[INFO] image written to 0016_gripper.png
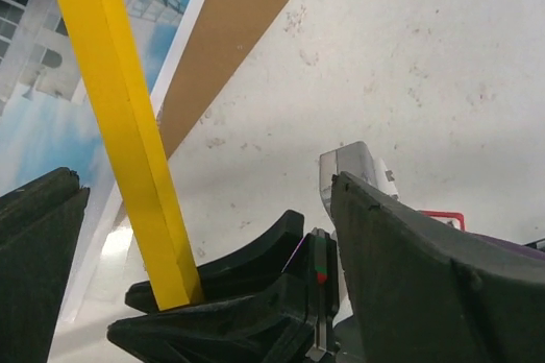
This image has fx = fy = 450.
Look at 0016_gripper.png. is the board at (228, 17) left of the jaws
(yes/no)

no

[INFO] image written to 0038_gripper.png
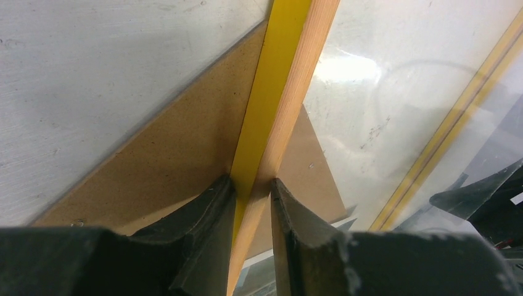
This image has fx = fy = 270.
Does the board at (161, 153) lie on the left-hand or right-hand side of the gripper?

left

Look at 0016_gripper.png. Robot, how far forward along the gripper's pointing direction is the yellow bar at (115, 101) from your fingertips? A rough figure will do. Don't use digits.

two inches

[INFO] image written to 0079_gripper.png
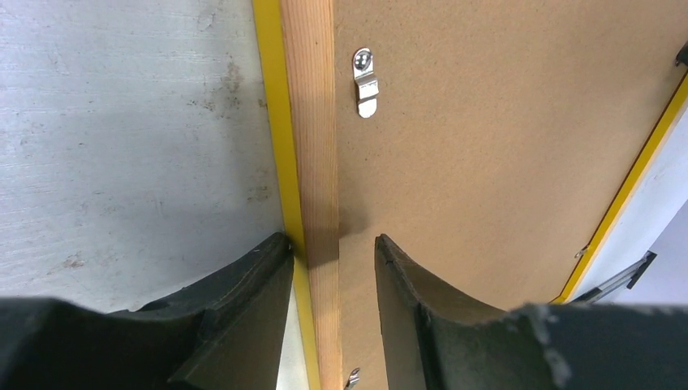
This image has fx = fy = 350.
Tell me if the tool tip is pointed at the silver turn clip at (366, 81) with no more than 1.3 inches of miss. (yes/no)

no

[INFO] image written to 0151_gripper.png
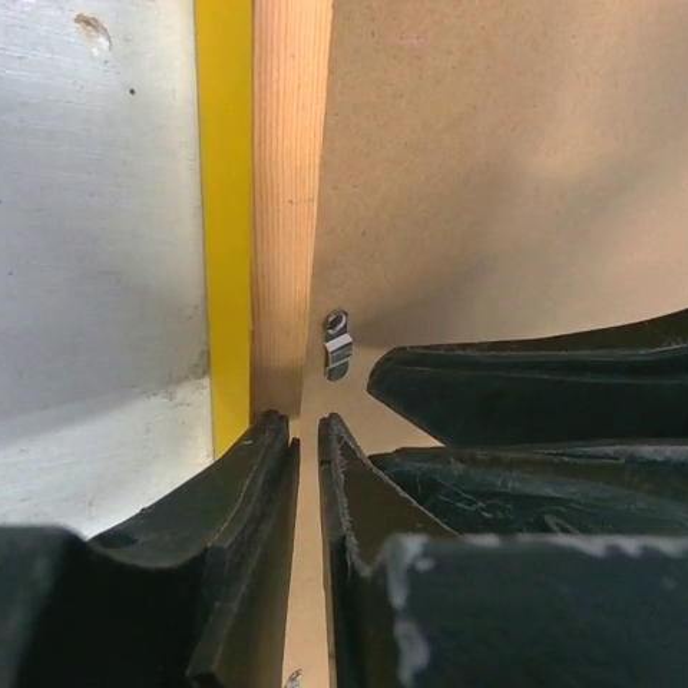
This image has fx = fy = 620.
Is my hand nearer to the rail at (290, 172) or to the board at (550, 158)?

the rail

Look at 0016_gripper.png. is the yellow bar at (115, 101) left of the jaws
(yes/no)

yes

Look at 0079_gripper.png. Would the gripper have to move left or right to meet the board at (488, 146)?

right

